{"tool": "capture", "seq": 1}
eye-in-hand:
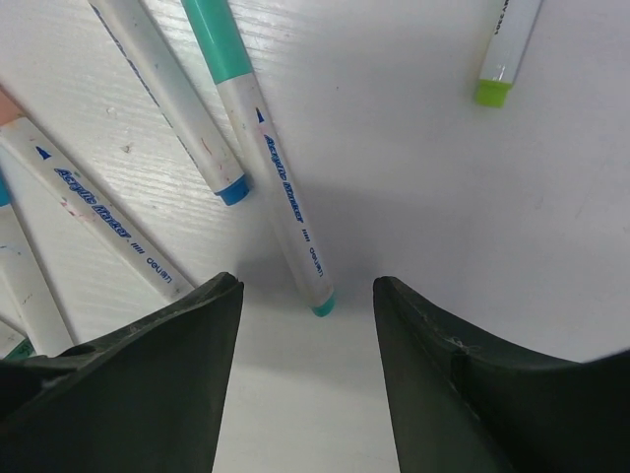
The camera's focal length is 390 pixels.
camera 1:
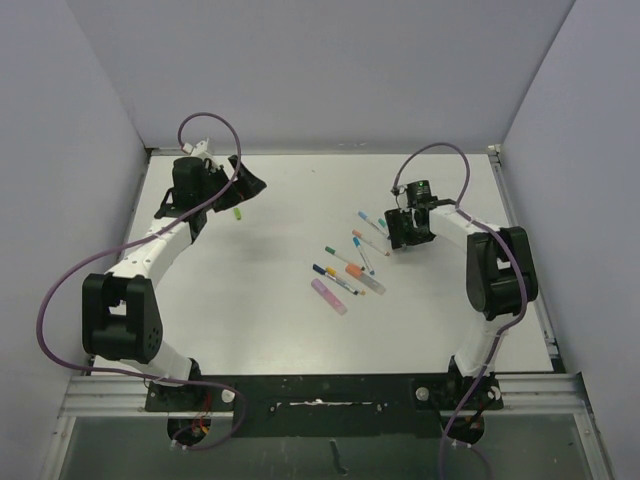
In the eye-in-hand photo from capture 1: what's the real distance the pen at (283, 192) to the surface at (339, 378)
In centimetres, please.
9.5 centimetres
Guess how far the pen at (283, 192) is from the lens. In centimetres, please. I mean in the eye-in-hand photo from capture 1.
13.7 centimetres
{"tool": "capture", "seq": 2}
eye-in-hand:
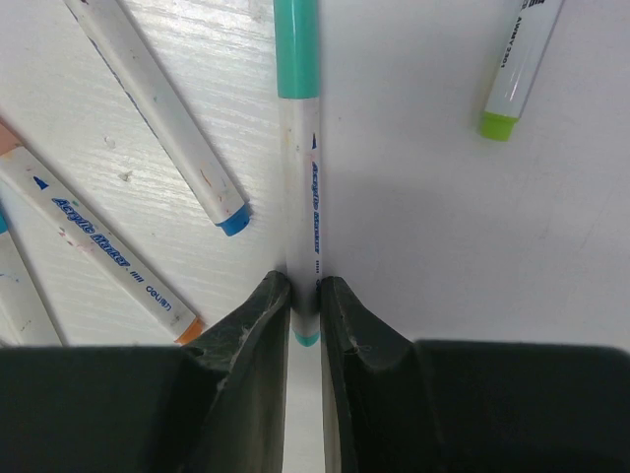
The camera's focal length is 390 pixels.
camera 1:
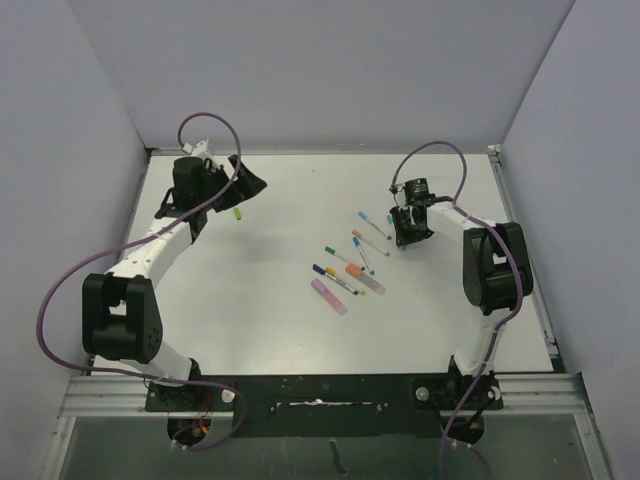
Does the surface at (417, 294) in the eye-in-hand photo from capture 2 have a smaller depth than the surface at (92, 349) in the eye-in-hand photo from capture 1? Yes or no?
no
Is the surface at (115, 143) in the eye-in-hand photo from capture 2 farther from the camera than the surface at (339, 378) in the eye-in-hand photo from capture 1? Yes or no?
no
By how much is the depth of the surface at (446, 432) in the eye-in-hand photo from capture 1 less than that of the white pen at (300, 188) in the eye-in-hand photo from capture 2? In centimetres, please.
5.3 centimetres
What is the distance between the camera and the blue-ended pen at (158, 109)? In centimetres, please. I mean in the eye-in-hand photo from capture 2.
11.9 centimetres
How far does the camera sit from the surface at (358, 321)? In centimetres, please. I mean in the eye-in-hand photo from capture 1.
16.6 centimetres
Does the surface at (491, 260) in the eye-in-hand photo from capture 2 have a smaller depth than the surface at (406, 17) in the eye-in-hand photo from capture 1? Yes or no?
no
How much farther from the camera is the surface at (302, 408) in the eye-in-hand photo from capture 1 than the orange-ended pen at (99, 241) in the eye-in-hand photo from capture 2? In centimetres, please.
4.8 centimetres
